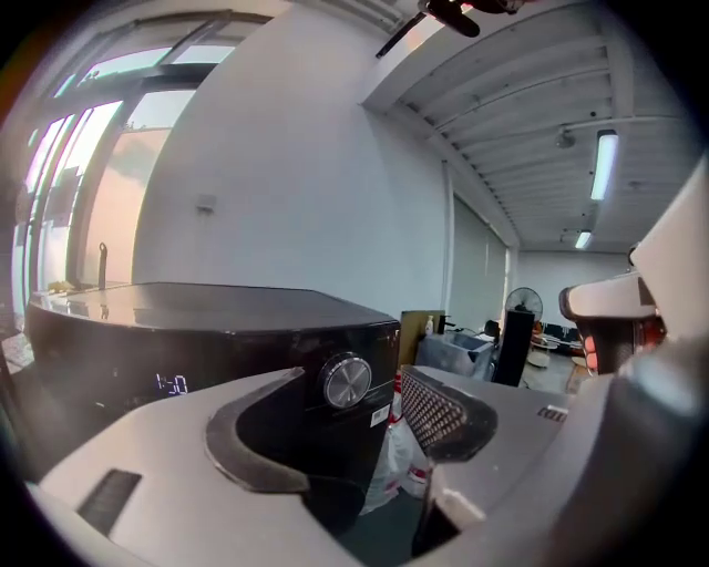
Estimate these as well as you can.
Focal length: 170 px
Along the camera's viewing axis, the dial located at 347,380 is 17.6 centimetres out.
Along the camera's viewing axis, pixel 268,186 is 76.1 centimetres out.
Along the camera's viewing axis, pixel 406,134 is 122.0 centimetres out.
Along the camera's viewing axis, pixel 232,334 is 13.2 centimetres out.
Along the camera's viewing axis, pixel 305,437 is 16.2 centimetres out.
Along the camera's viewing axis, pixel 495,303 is 330.1 centimetres out.
